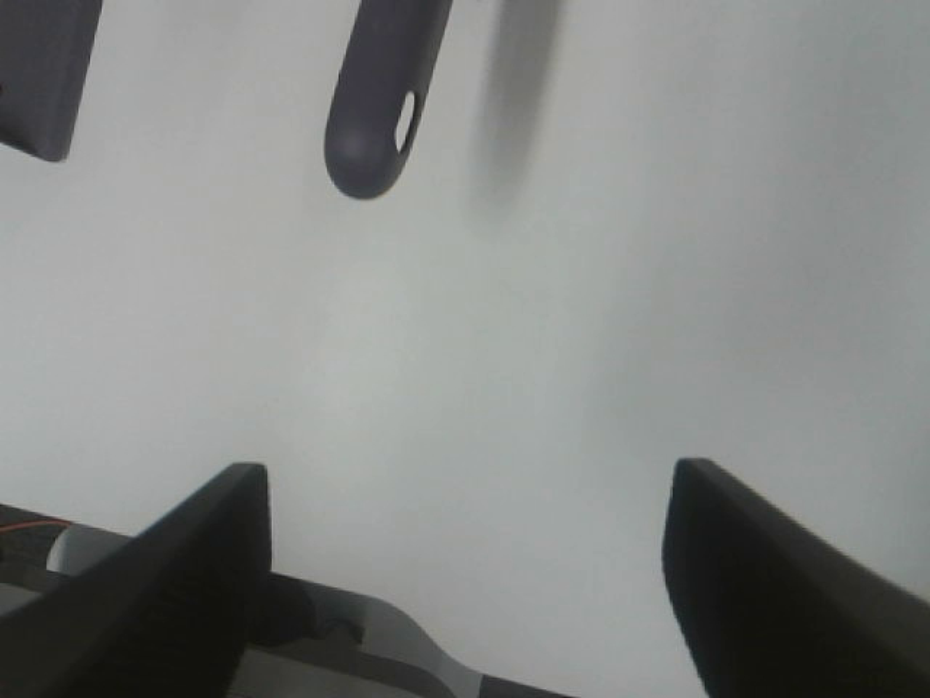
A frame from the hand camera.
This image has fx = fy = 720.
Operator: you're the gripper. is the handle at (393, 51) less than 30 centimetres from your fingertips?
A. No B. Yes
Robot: B
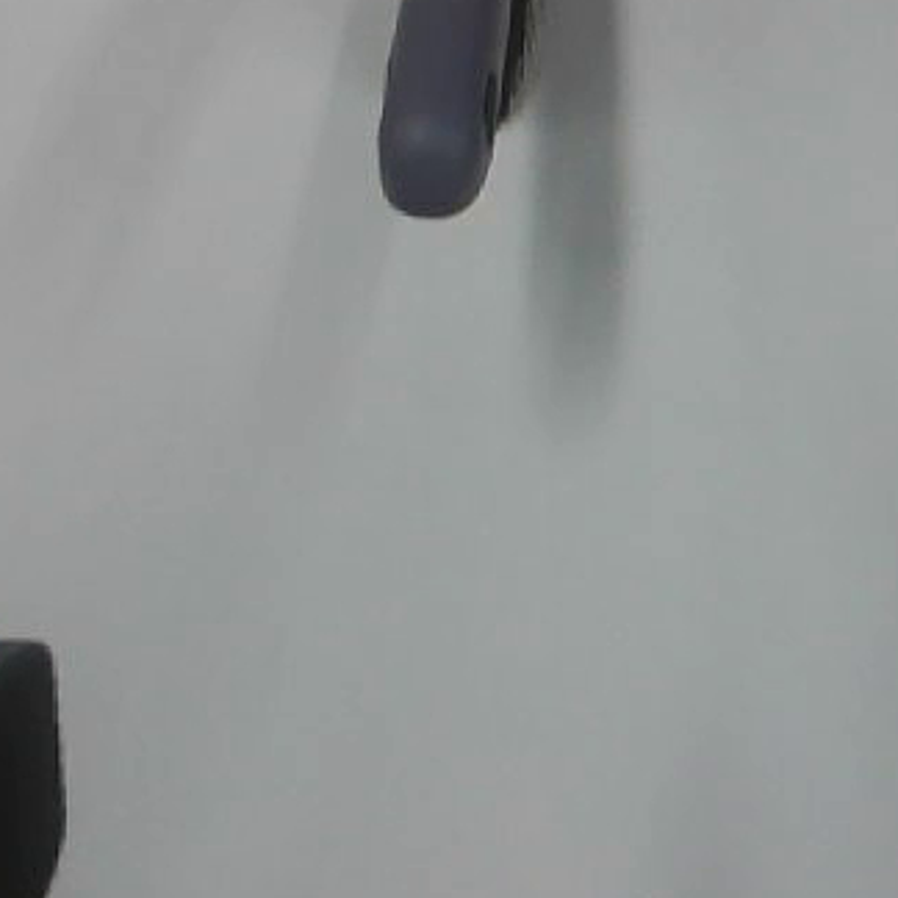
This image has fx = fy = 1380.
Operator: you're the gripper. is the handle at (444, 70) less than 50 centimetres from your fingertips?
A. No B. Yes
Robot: B
